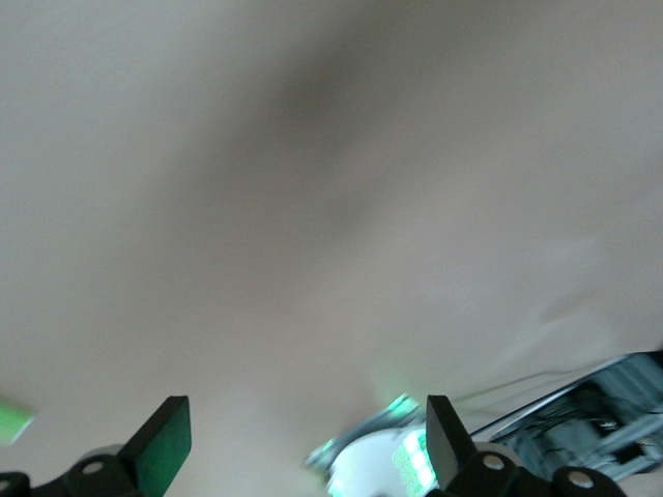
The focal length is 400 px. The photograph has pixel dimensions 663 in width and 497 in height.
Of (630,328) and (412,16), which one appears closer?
(412,16)

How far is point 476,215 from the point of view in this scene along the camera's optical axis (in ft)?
1.409

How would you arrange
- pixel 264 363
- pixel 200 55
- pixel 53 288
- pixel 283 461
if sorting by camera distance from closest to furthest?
pixel 200 55 < pixel 53 288 < pixel 264 363 < pixel 283 461

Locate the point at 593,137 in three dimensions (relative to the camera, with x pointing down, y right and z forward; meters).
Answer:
(-0.120, 0.267, 0.411)

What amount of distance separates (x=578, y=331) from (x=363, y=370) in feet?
1.139

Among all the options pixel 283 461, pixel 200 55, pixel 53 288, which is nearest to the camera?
pixel 200 55

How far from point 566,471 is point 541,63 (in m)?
0.361

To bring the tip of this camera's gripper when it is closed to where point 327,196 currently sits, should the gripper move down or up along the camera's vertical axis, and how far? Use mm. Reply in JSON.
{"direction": "up", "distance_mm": 115}

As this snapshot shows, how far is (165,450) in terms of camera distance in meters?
0.129

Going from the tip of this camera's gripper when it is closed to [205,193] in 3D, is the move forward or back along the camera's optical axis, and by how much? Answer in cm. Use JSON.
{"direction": "forward", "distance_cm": 17.9}

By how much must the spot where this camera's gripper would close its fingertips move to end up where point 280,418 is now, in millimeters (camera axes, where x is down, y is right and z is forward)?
(163, -64, 378)

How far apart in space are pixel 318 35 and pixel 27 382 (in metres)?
0.434

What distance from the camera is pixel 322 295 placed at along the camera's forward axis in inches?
17.27

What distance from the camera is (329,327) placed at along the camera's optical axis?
468 mm

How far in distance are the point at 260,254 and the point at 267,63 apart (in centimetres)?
17.1

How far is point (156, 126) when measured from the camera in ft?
0.996

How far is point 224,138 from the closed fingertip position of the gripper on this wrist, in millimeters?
234

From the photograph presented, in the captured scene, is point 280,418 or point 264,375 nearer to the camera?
point 264,375

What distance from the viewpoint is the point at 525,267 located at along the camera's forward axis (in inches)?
19.52

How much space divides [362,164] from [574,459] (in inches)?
32.40

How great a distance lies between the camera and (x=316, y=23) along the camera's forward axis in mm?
292

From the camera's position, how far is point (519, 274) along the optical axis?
0.500m

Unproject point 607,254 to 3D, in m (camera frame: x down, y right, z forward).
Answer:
(0.002, 0.357, 0.521)

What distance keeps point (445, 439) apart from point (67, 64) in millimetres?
318

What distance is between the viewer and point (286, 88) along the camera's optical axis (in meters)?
0.312

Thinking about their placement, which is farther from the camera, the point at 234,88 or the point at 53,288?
the point at 53,288

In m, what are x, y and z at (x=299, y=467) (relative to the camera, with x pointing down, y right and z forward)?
(0.337, -0.055, 0.627)
